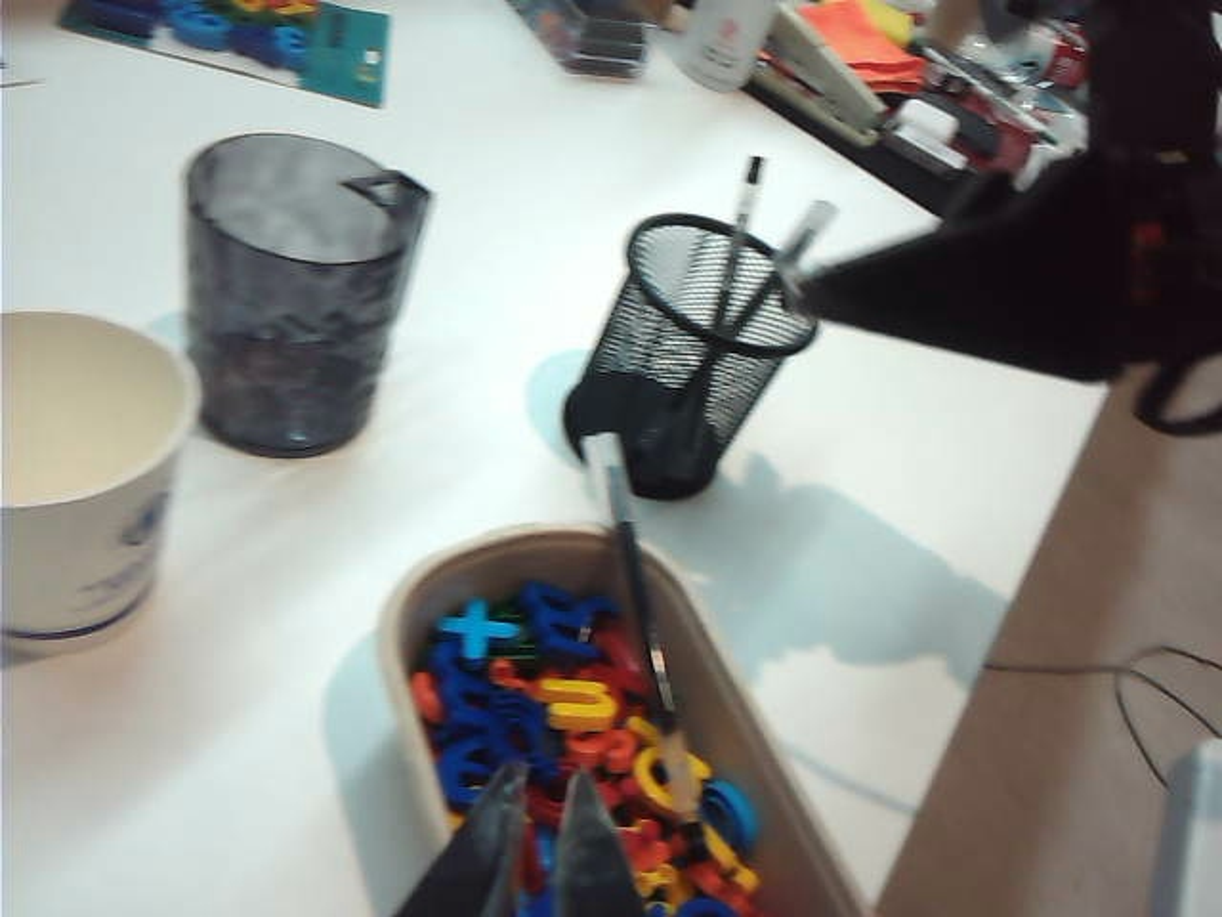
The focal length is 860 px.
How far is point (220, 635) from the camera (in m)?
0.291
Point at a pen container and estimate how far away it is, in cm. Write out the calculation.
Position in the image: (684, 358)
Edges: (613, 307), (752, 405)
Size in pixels = √((752 - 613)² + (405 - 307)²) = 170 px
True size ≈ 7.4 cm
Distance from the camera = focal length · true size / size in pixels = 860 · 7.4 / 170 = 37.4 cm
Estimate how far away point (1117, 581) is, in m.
1.713
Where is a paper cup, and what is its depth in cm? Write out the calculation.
Position in the image: (100, 402)
Edges: (98, 319), (101, 628)
Size in pixels = √((101 - 98)² + (628 - 319)²) = 309 px
True size ≈ 9.3 cm
Distance from the camera = focal length · true size / size in pixels = 860 · 9.3 / 309 = 25.9 cm
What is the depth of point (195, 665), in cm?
28.1
